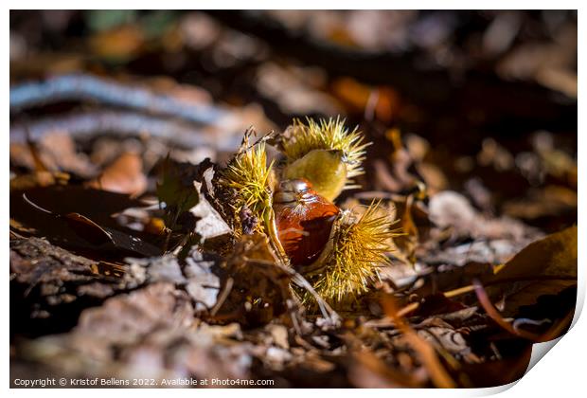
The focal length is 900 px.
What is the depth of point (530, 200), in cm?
42.8
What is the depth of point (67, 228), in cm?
29.7
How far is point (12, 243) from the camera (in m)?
0.281
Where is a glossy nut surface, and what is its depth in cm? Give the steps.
Pixel: (302, 220)
Edges: (296, 179), (309, 263)
Apparent size = √((309 - 296)² + (263 - 179)²) = 85 px
Actual size ≈ 2.6 cm
Depth = focal length · actual size / apparent size = 900 · 2.6 / 85 = 27.5 cm
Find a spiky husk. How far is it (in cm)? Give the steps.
Pixel: (353, 254)
Edges: (324, 298), (382, 211)
Apparent size = √((382 - 324)² + (298 - 211)²) = 105 px
Actual size ≈ 3.2 cm
Depth = focal length · actual size / apparent size = 900 · 3.2 / 105 = 27.4 cm
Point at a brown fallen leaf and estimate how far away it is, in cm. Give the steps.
Pixel: (537, 271)
Edges: (492, 297), (577, 243)
Apparent size = √((577 - 492)² + (297 - 243)²) = 101 px
Actual size ≈ 3.4 cm
Depth = focal length · actual size / apparent size = 900 · 3.4 / 101 = 30.3 cm
